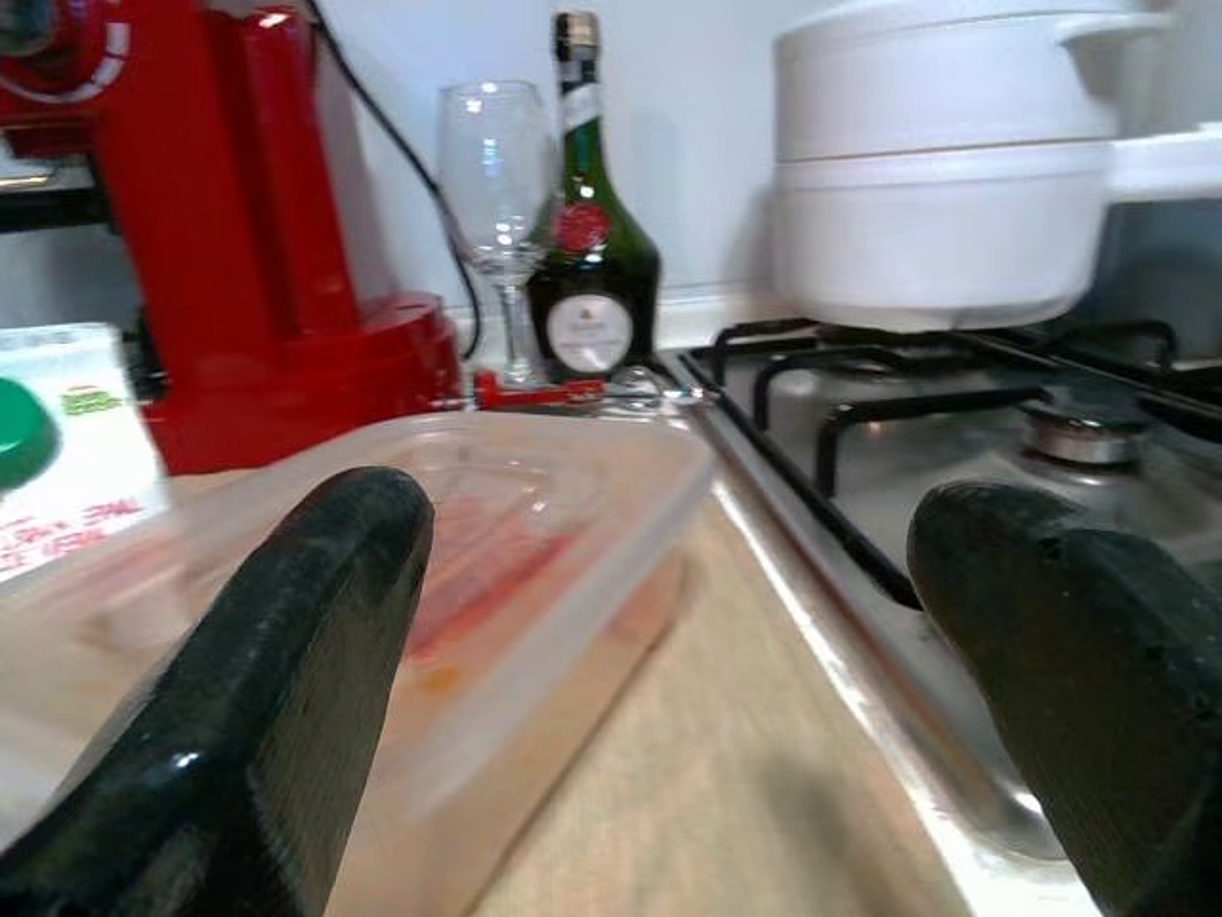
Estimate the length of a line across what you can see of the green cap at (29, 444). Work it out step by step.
Physical size ≈ 2.4 cm
Opposite edges: (29, 392), (29, 480)
Size in pixels = 480 - 392 = 88 px
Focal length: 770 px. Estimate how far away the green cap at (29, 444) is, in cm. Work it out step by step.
Depth = focal length * physical size / size in pixels = 770 * 2.4 / 88 = 21.0 cm
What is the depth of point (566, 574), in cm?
17.4
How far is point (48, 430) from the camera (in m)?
0.210
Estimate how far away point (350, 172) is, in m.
0.473
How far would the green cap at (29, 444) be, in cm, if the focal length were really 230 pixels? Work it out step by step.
Depth = focal length * physical size / size in pixels = 230 * 2.4 / 88 = 6.3 cm
